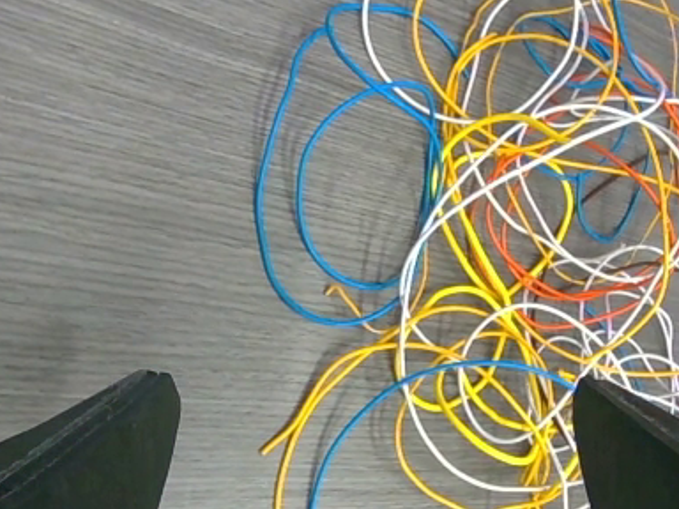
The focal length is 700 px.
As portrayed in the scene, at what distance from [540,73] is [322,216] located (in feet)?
0.443

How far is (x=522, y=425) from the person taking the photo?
28.6 centimetres

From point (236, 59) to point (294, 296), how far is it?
8.5cm

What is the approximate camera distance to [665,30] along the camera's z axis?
0.370 meters

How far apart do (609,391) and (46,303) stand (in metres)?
0.166

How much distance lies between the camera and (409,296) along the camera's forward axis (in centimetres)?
25.8

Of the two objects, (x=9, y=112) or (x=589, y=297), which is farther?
(x=589, y=297)

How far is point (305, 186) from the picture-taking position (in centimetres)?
26.0

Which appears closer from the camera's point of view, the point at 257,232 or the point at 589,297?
the point at 257,232

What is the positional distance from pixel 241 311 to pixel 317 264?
0.112 ft

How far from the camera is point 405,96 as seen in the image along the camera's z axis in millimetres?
280

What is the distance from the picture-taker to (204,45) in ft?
0.801

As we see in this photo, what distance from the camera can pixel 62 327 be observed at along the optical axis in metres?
0.217

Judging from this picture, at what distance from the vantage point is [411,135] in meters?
0.284

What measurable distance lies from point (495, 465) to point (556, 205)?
0.405ft

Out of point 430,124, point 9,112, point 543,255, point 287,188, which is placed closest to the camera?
point 9,112

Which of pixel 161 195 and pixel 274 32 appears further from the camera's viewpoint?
pixel 274 32

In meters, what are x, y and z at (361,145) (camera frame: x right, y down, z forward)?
(0.009, -0.042, 0.273)

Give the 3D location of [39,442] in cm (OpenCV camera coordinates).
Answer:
(-4.3, 2.7, 10.1)

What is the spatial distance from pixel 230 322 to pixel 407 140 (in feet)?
0.340

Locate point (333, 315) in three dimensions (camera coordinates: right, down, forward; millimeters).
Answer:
(-2, 23, 263)

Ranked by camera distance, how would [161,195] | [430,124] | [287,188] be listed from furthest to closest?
[430,124]
[287,188]
[161,195]

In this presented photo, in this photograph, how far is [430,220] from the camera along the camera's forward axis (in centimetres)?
26.0
